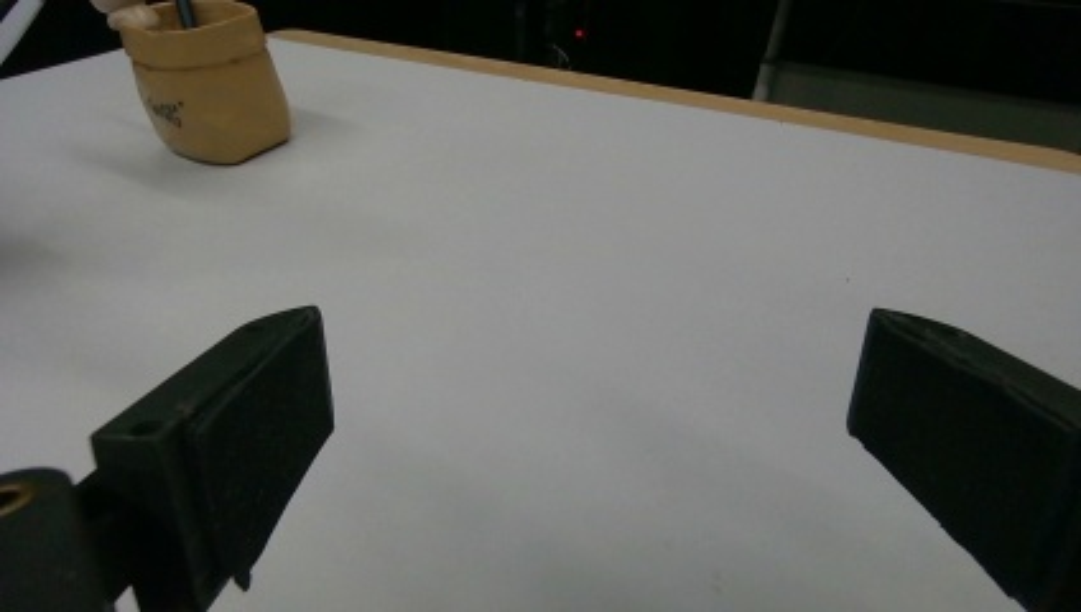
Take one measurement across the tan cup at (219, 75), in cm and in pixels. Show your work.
Physical span ≈ 7.5 cm
Endpoints: (144, 101), (270, 59)
Span in pixels = sqrt((270 - 144)^2 + (101 - 59)^2) = 133 px
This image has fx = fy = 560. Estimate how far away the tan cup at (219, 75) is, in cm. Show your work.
Depth = focal length * physical span / span in pixels = 560 * 7.5 / 133 = 31.6 cm
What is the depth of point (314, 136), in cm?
36.9
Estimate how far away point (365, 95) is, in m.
0.429
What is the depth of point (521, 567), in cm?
14.6
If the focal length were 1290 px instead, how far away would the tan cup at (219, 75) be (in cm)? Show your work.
Depth = focal length * physical span / span in pixels = 1290 * 7.5 / 133 = 72.7 cm
